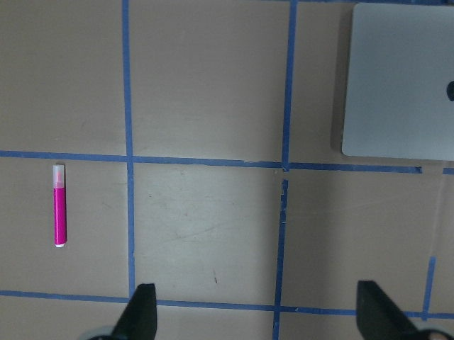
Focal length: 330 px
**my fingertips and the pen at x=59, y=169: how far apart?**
About 17.7 inches straight-line.

